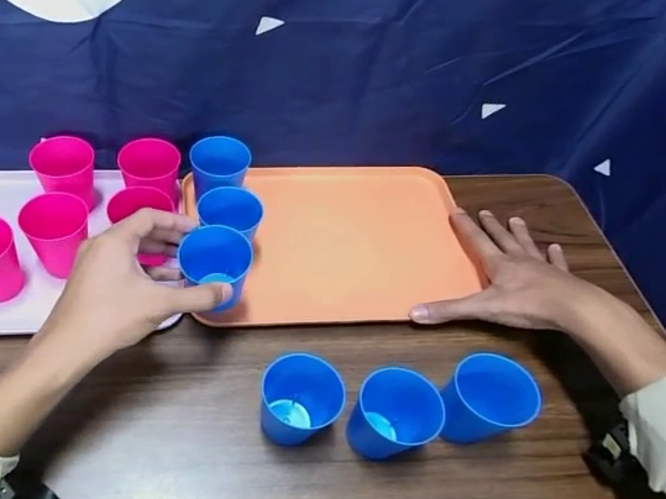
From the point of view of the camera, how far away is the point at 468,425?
0.521 m

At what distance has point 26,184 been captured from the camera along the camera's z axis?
2.012 ft

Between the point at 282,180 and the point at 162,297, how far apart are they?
0.314 metres

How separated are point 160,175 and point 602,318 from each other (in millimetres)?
401

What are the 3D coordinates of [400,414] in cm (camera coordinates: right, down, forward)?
(5.2, 15.0, 50.9)

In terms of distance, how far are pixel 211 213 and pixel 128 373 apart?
175 mm

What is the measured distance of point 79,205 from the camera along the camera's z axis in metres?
0.495

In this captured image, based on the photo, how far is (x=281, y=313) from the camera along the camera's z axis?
562 mm

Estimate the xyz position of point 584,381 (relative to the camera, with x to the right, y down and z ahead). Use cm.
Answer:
(23.1, 13.7, 62.0)

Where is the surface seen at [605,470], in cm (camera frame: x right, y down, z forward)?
(20.8, 19.2, 52.5)

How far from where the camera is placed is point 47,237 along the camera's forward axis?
485 millimetres

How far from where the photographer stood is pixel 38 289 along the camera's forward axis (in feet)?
1.710

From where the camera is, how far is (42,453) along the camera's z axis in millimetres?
437

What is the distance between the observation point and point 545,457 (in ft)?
1.797

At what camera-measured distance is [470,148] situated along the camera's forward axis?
70.5cm

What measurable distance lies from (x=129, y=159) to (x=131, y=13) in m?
0.149

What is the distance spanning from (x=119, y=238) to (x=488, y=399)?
309 mm

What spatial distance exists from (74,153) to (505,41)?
42.6cm
